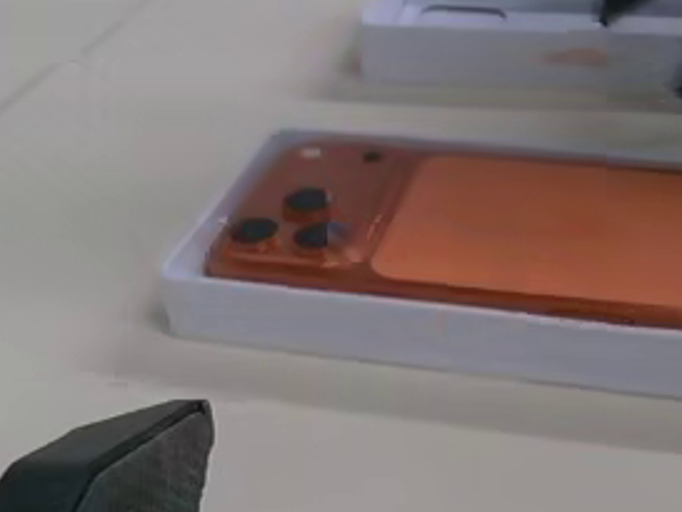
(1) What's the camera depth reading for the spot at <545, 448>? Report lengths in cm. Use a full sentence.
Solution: From where the picture was taken, the spot at <545, 448> is about 21.9 centimeters away.
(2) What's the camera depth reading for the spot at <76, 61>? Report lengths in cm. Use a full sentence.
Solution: From where the picture was taken, the spot at <76, 61> is about 44.3 centimeters away.
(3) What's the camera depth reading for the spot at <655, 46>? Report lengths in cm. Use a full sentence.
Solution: From where the picture was taken, the spot at <655, 46> is about 36.2 centimeters away.
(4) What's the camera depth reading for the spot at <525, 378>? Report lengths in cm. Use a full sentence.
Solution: From where the picture was taken, the spot at <525, 378> is about 24.0 centimeters away.
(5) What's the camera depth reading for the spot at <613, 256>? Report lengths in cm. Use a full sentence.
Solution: From where the picture was taken, the spot at <613, 256> is about 24.7 centimeters away.
